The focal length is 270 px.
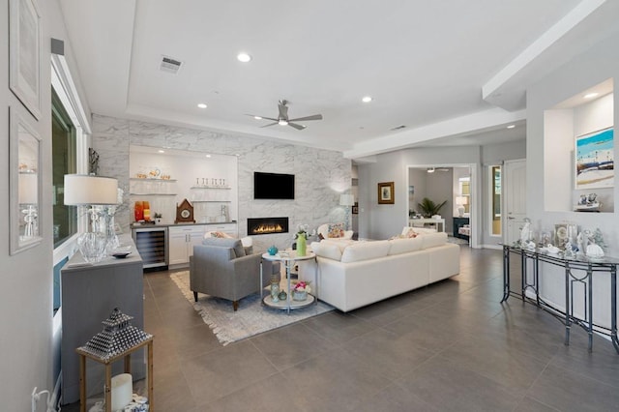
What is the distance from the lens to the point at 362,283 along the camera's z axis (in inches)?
134

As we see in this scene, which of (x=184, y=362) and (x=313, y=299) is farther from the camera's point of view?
(x=313, y=299)

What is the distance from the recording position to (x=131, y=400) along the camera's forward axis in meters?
1.74

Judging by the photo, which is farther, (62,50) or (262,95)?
(262,95)

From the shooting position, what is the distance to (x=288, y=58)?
11.1ft

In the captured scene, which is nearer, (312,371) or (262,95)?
(312,371)

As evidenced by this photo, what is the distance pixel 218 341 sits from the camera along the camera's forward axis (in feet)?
8.92

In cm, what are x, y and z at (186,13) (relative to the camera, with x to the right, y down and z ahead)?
(-116, -181, 257)

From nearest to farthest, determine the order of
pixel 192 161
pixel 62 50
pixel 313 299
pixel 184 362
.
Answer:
1. pixel 62 50
2. pixel 184 362
3. pixel 313 299
4. pixel 192 161

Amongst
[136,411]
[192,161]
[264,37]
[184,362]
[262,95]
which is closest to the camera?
[136,411]

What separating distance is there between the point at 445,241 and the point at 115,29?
5.22 meters

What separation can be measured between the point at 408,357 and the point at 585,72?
343 centimetres

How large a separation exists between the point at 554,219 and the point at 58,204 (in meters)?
5.60

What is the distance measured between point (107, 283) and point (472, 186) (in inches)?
355

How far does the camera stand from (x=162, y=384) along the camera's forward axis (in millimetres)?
2088

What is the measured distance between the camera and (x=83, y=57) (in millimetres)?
3006

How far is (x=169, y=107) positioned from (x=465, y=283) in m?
6.08

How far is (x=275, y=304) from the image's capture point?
346 centimetres

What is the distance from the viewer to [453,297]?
3.93 m

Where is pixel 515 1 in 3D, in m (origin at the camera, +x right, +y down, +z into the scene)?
(1.81, -1.79, 2.40)

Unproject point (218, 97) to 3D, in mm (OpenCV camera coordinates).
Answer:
(-1534, -1826, 4602)

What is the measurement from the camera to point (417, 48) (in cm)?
316

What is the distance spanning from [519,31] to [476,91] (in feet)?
5.26
